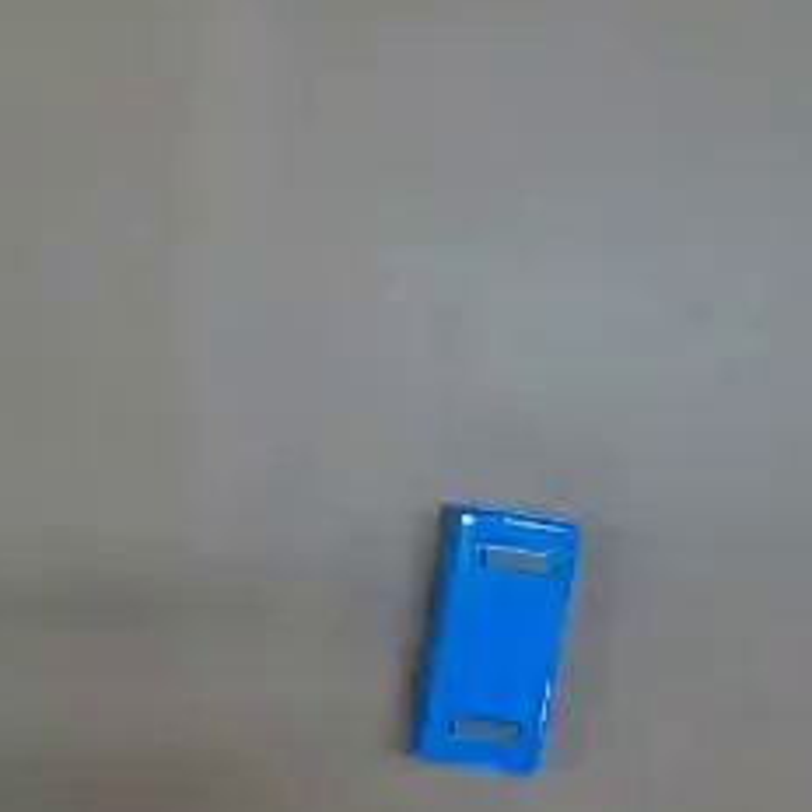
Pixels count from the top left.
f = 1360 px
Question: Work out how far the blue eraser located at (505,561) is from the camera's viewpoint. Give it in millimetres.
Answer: approx. 556 mm

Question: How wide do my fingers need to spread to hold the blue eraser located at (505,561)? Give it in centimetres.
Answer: approx. 6 cm

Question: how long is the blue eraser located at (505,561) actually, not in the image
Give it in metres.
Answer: approx. 0.11 m

